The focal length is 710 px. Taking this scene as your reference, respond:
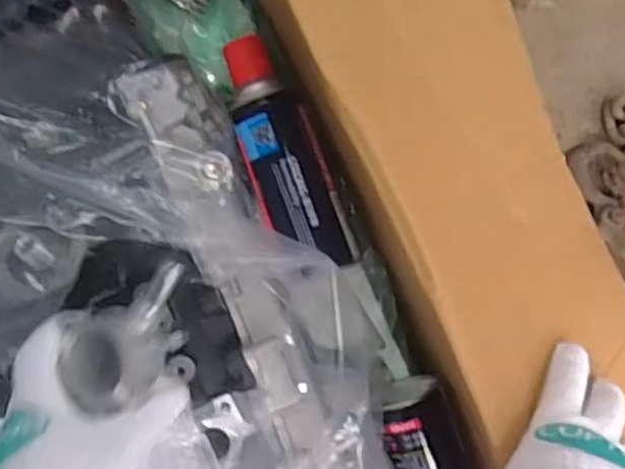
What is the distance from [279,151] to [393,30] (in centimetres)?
12.4

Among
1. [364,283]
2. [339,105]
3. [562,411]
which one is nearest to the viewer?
[339,105]

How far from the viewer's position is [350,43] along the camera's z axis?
420 millimetres

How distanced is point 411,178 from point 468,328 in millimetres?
96

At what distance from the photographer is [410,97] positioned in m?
0.447

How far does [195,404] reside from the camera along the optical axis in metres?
0.531

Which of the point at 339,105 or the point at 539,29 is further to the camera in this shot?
the point at 539,29

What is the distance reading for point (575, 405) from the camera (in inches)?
17.66

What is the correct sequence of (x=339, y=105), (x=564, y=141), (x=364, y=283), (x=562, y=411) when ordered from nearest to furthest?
(x=339, y=105)
(x=562, y=411)
(x=364, y=283)
(x=564, y=141)

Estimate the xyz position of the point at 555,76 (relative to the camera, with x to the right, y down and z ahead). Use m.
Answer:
(0.250, -0.162, 0.741)

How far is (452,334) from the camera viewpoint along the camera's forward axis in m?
0.416

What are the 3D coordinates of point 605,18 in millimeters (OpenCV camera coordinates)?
(298, -219, 734)

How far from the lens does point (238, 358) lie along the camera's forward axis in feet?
1.694

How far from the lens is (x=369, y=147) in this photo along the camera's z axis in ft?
1.338

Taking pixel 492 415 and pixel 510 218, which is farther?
pixel 510 218

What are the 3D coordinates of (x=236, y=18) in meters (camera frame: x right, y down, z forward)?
(-0.061, -0.172, 0.567)

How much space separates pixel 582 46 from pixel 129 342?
1.831 feet

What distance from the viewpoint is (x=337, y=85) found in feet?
1.325

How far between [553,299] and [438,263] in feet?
0.491

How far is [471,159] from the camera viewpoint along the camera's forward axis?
0.492 m

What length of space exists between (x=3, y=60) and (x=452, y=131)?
1.034 ft

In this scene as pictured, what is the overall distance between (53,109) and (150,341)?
0.176 m

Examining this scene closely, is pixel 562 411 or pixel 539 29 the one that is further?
pixel 539 29
